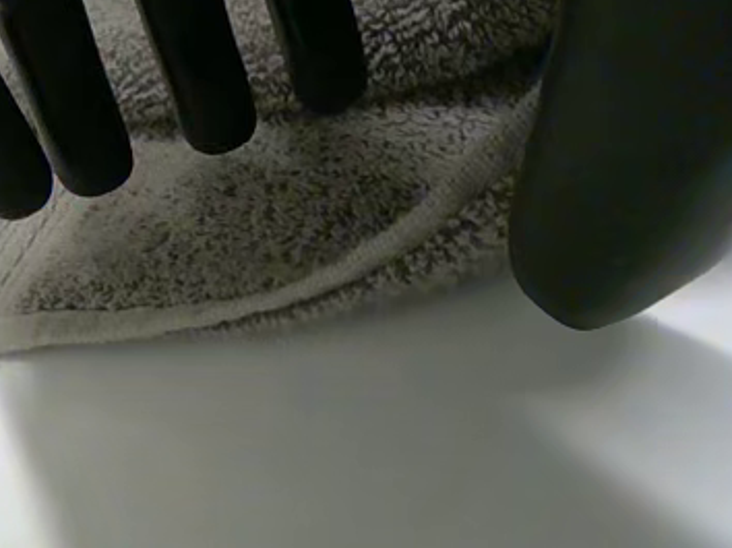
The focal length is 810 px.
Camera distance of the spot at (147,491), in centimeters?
12.9

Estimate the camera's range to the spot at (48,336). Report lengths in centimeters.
16.4

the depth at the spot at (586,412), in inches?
4.6

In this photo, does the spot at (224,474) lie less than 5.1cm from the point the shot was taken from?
no

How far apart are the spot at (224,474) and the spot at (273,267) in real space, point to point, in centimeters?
4.3

